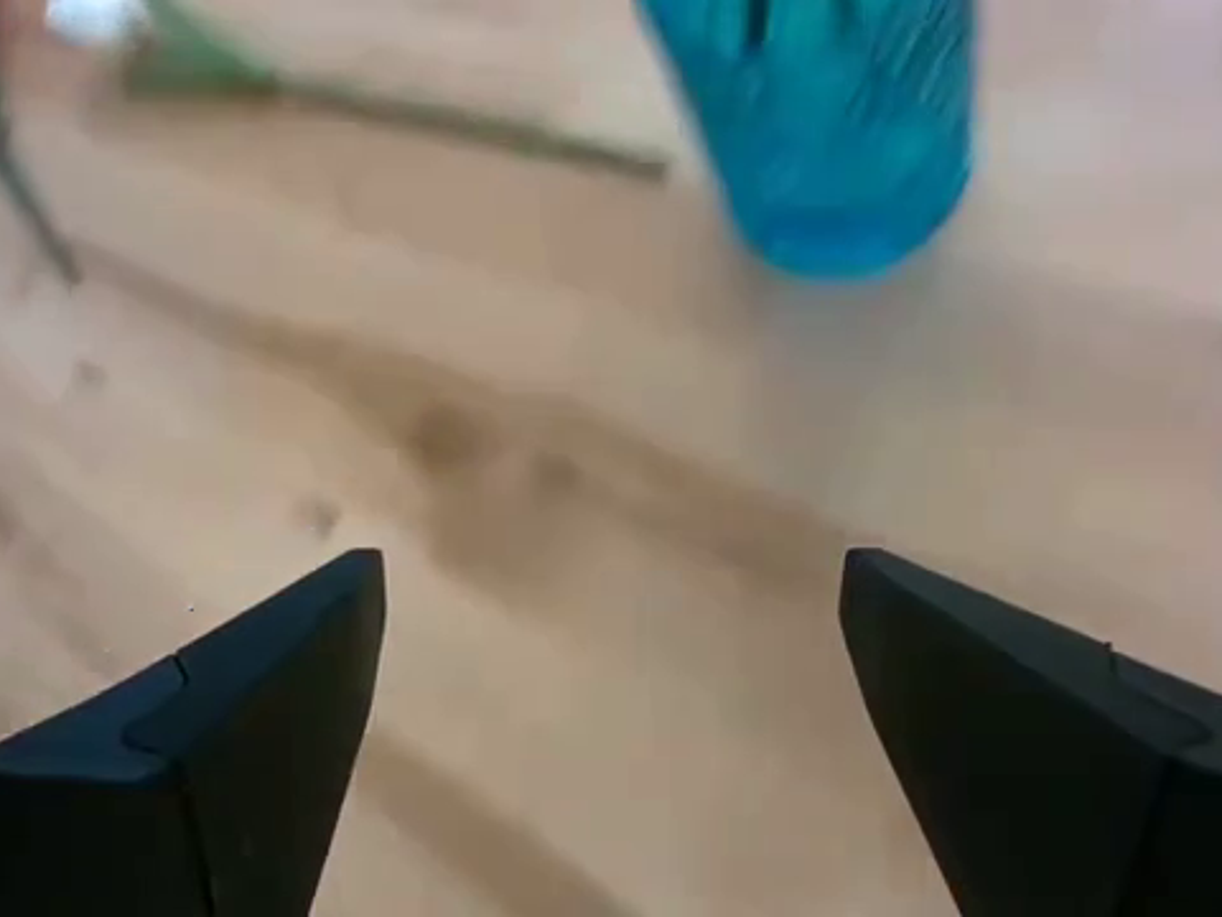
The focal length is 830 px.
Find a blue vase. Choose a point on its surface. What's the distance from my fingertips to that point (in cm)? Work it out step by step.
Where the fingertips would meet: at (635, 591), depth ≈ 10.9 cm
Blue vase: at (823, 80), depth ≈ 15.6 cm
Ahead = object depth − fingertip depth = 15.6 − 10.9 = 4.7 cm
Right of the fingertips ≈ 4.0 cm
Down from the fingertips ≈ -8.8 cm
Total distance = √(ahead² + right² + down²) = √(4.7² + 4.0² + (-8.8)²) = 10.7 cm
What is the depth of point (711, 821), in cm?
18.5
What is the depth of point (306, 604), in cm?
8.5
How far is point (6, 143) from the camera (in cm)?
42.3
